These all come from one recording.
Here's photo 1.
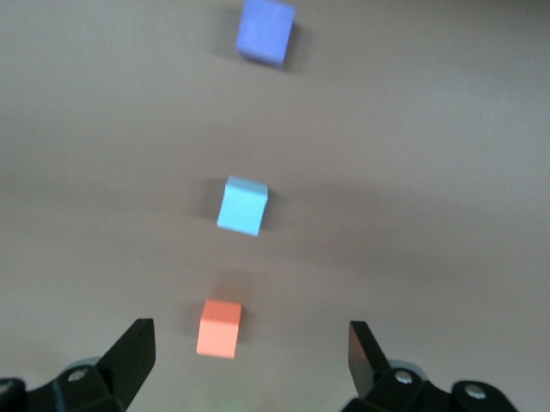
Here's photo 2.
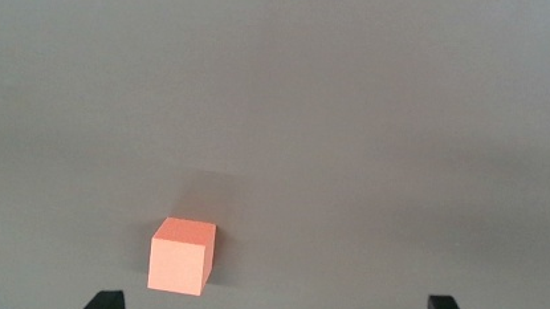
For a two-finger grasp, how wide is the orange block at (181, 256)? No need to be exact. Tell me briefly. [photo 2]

The orange block at (181, 256) has a width of 0.07 m.

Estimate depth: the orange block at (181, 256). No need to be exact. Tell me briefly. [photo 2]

The orange block at (181, 256) lies at roughly 0.57 m from the camera.

